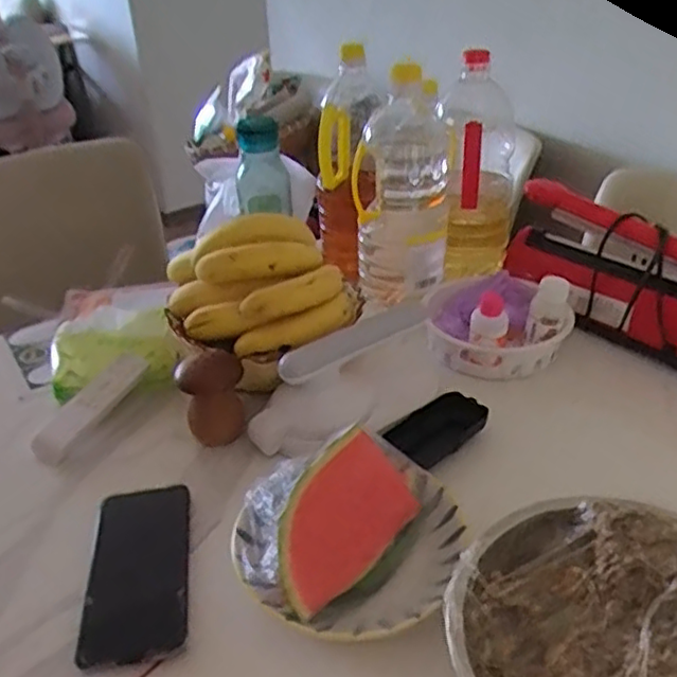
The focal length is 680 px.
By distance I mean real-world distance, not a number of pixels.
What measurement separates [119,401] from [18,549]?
0.550 ft

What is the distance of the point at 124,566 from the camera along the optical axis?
1.702 feet

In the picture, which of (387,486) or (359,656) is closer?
(359,656)

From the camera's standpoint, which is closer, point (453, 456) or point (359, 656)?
point (359, 656)

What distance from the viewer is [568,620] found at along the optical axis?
0.424m

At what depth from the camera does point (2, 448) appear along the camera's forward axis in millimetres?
641

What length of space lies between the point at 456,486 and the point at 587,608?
16.5 centimetres

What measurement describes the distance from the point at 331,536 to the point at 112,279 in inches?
28.92

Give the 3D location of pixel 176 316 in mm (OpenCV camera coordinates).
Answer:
(-161, -22, 679)

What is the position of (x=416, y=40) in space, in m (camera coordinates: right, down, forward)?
(0.190, -0.722, 1.653)

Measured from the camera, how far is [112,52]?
6.402 ft

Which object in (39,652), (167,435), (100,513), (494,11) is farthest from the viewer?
(494,11)

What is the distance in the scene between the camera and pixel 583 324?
0.758 metres

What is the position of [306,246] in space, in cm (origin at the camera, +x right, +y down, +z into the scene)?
(-3.1, -9.1, 67.1)

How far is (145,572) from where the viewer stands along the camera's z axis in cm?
50.9

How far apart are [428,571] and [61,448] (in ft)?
1.159

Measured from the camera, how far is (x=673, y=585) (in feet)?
1.338

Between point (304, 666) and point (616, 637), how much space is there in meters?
0.199

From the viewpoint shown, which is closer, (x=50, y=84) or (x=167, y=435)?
(x=167, y=435)

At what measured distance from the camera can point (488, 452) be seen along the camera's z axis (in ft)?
2.000

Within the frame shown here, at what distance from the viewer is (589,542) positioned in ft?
1.479

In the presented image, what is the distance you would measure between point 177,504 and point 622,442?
402mm

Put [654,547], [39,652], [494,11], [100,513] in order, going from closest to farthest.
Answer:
[654,547] < [39,652] < [100,513] < [494,11]
